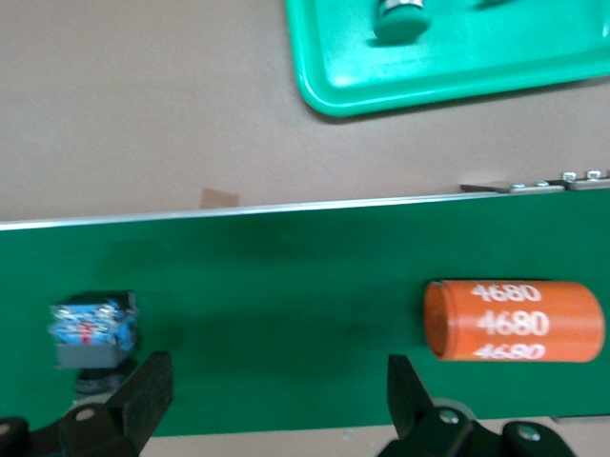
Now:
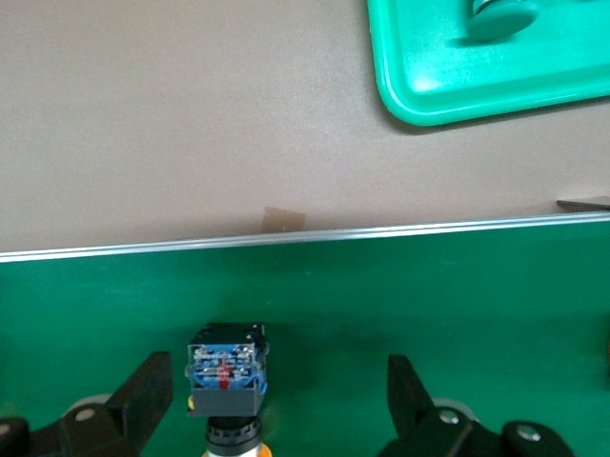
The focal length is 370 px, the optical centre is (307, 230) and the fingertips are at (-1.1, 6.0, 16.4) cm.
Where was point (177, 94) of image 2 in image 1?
[120, 84]
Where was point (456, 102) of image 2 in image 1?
[367, 95]
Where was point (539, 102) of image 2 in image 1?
[441, 96]
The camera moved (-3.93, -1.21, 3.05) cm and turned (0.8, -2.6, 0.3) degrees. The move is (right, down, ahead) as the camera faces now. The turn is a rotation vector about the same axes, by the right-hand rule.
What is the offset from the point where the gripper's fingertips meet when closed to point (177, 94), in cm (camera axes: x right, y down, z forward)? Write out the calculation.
Match in image 1: (120, 84)
Lens distortion: small
Without the rotation = (120, 84) rotated by (-0.8, 2.6, -0.3) degrees = (141, 94)
Shift in x = 141 - 177 = -36 px
Pixels from centre = 141 - 307 = -166 px
Depth = (focal length * move right - pixels from centre * move ahead) / shift = (370 * (-3.93) - (-166) * 3.05) / (-36) = (-1454.1 - (-506.3)) / (-36) = -947.8 / (-36) = 26.3 cm
Right of the camera = (x - centre x) * depth / focal length = (177 - 307) * 26.3 / 370 = -9.2 cm
Down from the camera = (y - centre y) * depth / focal length = (94 - 230) * 26.3 / 370 = -9.7 cm
Offset = (right, down, depth) - fingertips = (-9.2, -9.7, 26.3) - (-1.1, 6.0, 16.4) = (-8.1, -15.7, 9.9) cm
Would the fingertips close on that exact spot? no
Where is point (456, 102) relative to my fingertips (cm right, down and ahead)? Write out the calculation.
Match in image 1: (367, 95)
Lens distortion: small
Without the rotation = (367, 95) rotated by (-0.8, 2.6, -0.3) degrees = (383, 99)
Shift in x = 383 - 456 = -73 px
Pixels from centre = 383 - 307 = 76 px
Depth = (focal length * move right - pixels from centre * move ahead) / shift = (370 * (-3.93) - 76 * 3.05) / (-73) = (-1454.1 - 231.8) / (-73) = -1685.9 / (-73) = 23.1 cm
Right of the camera = (x - centre x) * depth / focal length = (456 - 307) * 23.1 / 370 = 9.3 cm
Down from the camera = (y - centre y) * depth / focal length = (102 - 230) * 23.1 / 370 = -8.0 cm
Offset = (right, down, depth) - fingertips = (9.3, -8.0, 23.1) - (-1.1, 6.0, 16.4) = (10.4, -14.0, 6.7) cm
Would the fingertips close on that exact spot? no
